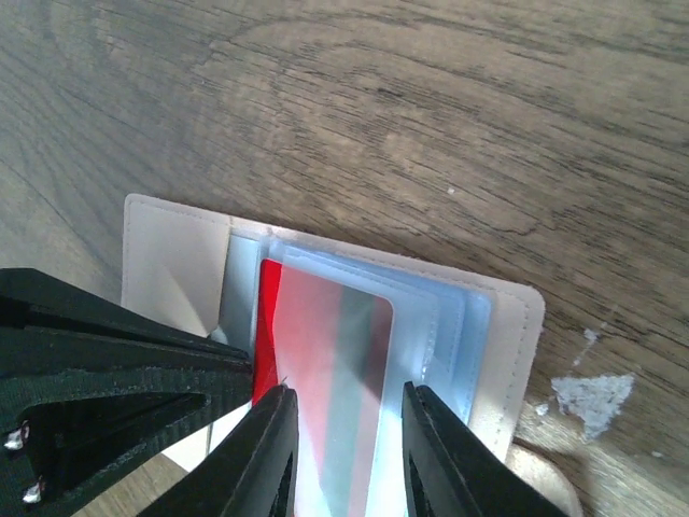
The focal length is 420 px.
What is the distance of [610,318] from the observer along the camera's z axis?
94 millimetres

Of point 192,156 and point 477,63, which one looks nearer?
point 477,63

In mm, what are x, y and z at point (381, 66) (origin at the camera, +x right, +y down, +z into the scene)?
(11, -54, 117)

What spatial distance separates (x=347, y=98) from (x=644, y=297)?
9.1 cm

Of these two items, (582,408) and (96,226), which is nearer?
(582,408)

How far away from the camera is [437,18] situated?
0.11 m

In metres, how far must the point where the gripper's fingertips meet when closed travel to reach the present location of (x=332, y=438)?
0.03

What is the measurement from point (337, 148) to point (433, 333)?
0.201 ft

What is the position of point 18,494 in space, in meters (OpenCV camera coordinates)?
(-0.086, 0.062, 0.110)

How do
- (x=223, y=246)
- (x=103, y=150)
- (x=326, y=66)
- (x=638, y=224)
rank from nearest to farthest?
(x=638, y=224)
(x=326, y=66)
(x=223, y=246)
(x=103, y=150)

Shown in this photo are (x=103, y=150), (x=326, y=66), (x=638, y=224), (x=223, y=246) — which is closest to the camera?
(x=638, y=224)

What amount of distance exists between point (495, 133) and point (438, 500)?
8.2 centimetres

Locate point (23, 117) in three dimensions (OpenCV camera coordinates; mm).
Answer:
(-172, -76, 224)

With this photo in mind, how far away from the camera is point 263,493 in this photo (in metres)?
0.07

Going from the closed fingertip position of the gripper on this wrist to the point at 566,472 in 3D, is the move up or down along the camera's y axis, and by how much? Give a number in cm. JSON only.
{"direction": "down", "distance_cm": 1.8}

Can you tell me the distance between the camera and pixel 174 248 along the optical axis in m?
0.17

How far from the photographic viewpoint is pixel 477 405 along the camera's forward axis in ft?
0.36

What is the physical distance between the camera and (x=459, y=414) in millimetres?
111

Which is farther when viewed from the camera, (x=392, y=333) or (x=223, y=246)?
(x=223, y=246)

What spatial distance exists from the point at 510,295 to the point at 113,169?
172 millimetres

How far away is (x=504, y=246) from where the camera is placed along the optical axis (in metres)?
0.10

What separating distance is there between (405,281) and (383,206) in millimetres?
23

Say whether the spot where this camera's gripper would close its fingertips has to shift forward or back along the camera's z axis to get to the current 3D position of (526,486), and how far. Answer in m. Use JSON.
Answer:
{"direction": "back", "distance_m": 0.042}

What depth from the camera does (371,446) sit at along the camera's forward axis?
0.374 feet

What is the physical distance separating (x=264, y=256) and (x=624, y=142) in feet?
0.34

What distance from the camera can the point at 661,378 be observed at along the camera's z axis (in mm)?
90

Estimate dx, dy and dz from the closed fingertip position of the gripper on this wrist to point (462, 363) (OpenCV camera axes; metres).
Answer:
(0.029, -0.007, 0.013)
